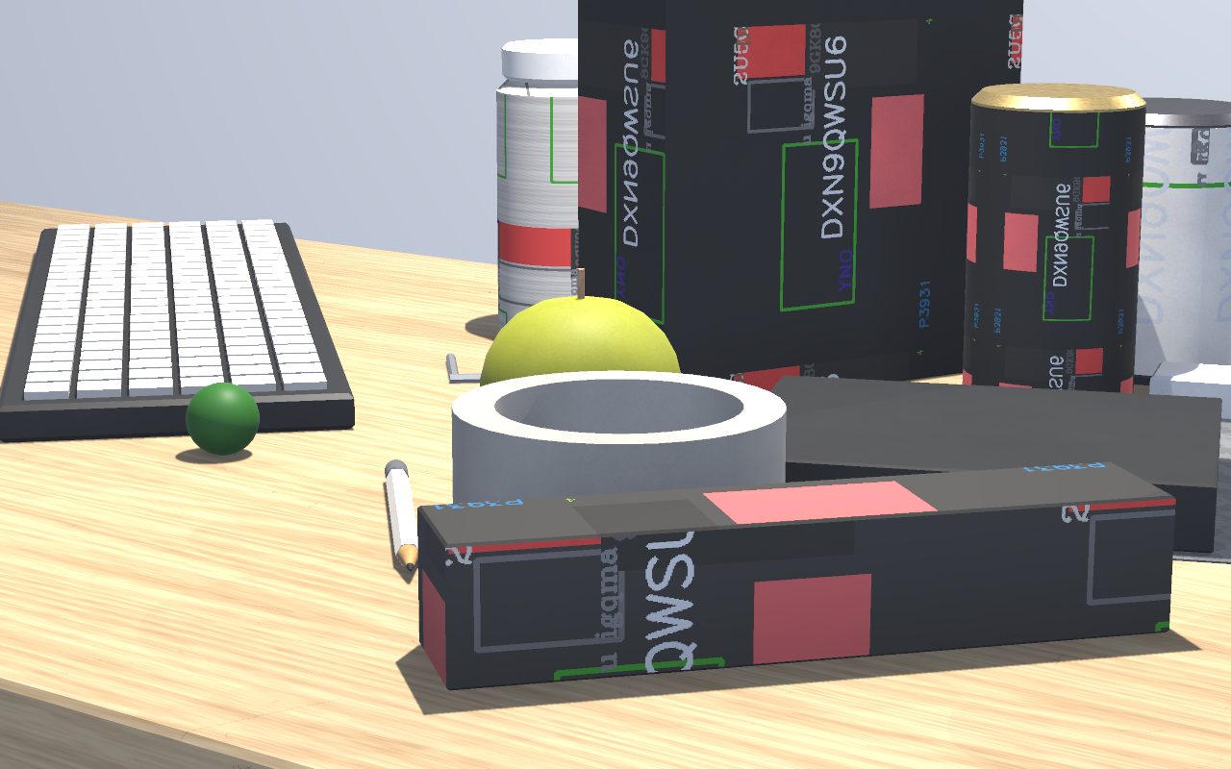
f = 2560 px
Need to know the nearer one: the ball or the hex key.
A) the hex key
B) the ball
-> B) the ball
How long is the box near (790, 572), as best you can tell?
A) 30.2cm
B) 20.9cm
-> B) 20.9cm
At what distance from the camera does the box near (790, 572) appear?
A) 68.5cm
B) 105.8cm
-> A) 68.5cm
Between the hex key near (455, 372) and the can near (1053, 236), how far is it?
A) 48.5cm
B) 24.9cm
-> B) 24.9cm
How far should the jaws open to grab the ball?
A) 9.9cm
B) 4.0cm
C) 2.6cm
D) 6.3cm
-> C) 2.6cm
